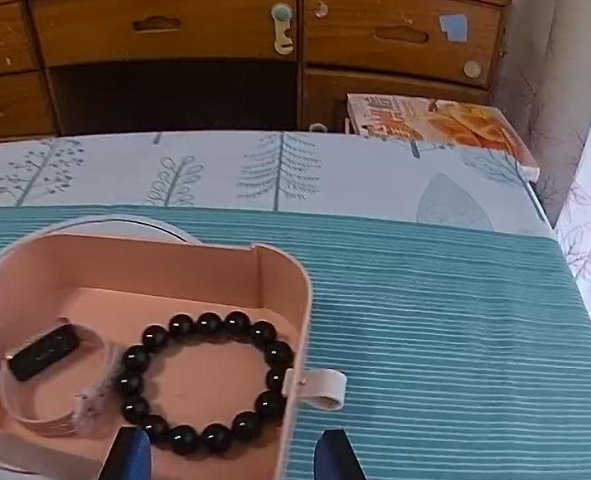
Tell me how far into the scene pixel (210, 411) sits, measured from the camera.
225 mm.

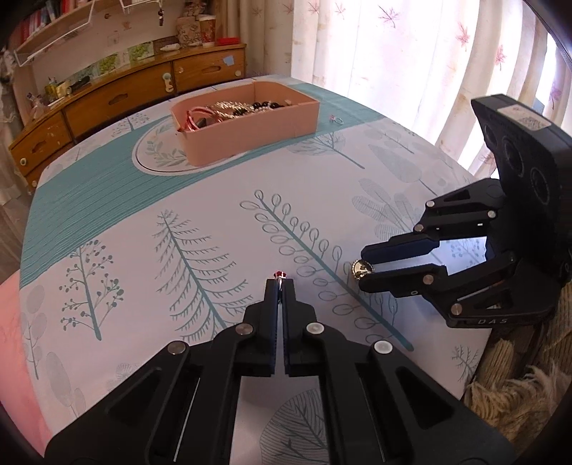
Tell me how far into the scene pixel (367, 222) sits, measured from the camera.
186 mm.

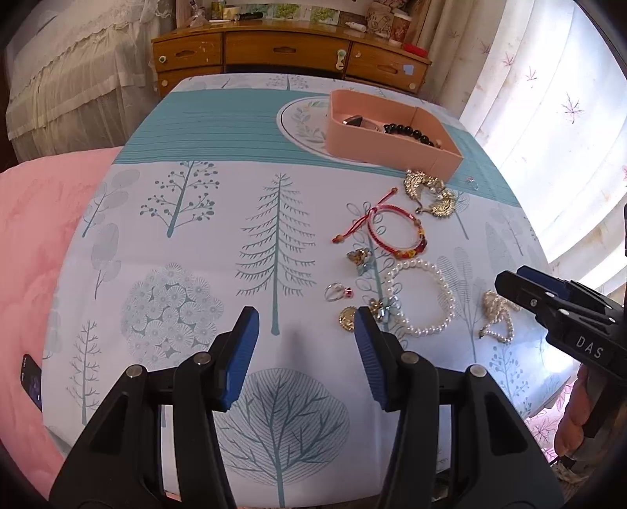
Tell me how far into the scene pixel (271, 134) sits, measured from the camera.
282 mm.

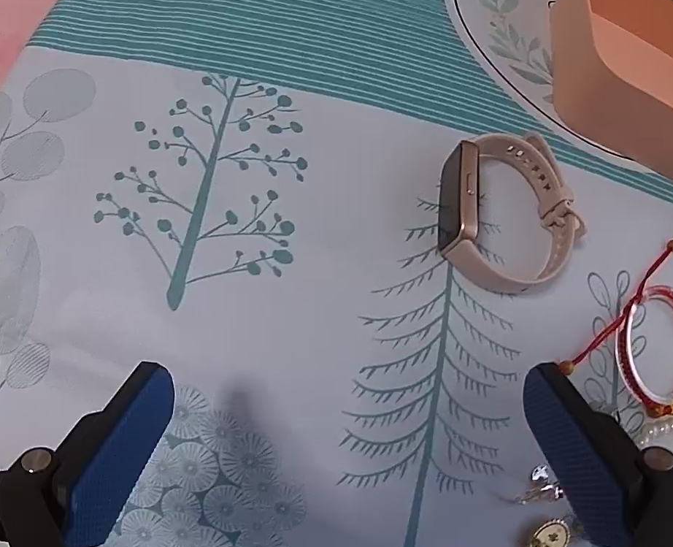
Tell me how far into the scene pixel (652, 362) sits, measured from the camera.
164 mm.

